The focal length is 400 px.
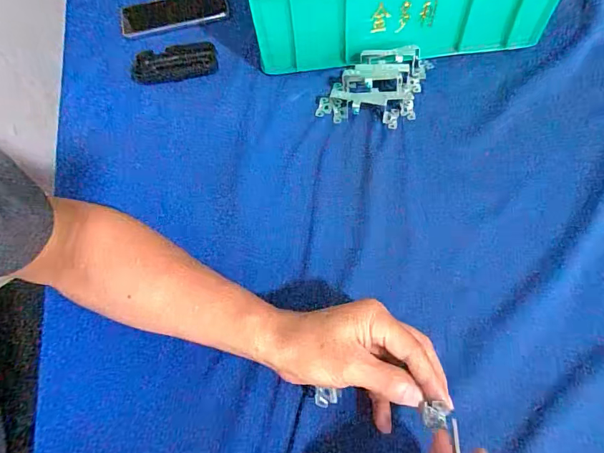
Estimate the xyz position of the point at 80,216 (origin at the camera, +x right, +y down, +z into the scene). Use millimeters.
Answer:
(-199, -10, 378)

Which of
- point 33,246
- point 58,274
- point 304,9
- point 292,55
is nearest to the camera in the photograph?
point 33,246

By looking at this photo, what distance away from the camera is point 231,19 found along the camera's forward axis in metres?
0.617

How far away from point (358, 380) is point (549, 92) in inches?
17.91

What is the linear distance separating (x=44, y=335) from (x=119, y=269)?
9.7cm

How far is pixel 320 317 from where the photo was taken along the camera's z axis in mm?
322

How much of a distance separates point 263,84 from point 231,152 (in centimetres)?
10.6

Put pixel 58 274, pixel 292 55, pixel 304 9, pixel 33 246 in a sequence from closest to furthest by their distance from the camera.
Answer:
1. pixel 33 246
2. pixel 58 274
3. pixel 304 9
4. pixel 292 55

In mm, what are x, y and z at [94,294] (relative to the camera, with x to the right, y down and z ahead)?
(-182, 58, 374)

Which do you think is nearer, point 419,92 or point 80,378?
point 80,378

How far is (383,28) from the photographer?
1.661 ft

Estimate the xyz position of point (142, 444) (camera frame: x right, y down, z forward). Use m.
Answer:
(-0.138, 0.188, 0.376)

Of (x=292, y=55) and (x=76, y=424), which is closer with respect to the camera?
(x=76, y=424)

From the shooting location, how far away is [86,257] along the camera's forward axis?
1.218 feet

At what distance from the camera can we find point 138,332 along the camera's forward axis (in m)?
0.394

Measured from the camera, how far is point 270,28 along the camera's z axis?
1.620 ft

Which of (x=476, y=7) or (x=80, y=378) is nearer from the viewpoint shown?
(x=80, y=378)

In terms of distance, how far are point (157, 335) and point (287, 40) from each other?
1.252 feet

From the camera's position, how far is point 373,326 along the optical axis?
313 mm

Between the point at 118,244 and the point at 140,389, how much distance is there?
13.5 cm

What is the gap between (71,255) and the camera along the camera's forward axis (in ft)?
1.225

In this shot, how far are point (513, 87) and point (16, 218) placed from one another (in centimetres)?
55.9

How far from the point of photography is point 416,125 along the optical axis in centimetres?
50.1
